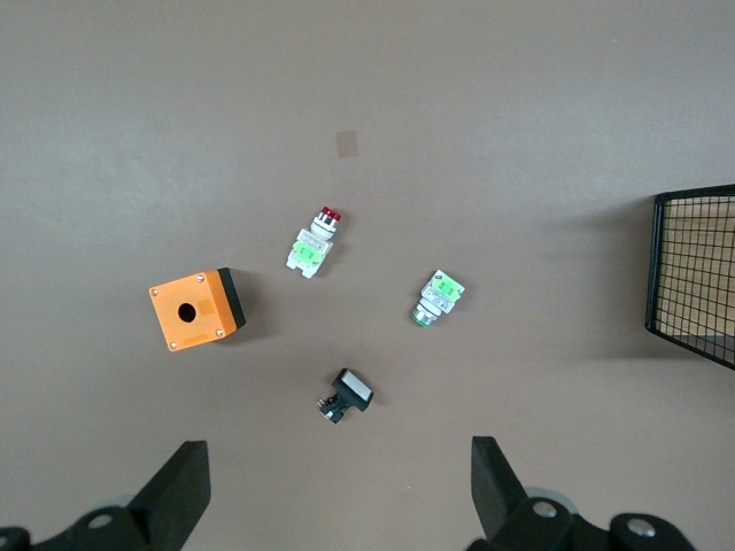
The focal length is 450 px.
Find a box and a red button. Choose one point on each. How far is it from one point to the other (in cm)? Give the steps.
Box: at (196, 310), depth ≈ 49.4 cm
Red button: at (312, 243), depth ≈ 51.0 cm
Offset across the image ≈ 14.8 cm
Depth offset = 51.0 - 49.4 = 1.6 cm
Distance = sqrt(offset across the image^2 + depth offset^2) = sqrt(14.8^2 + 1.6^2) = 14.9 cm
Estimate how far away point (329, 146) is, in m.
0.52
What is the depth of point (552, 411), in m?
0.54
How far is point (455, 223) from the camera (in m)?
0.52
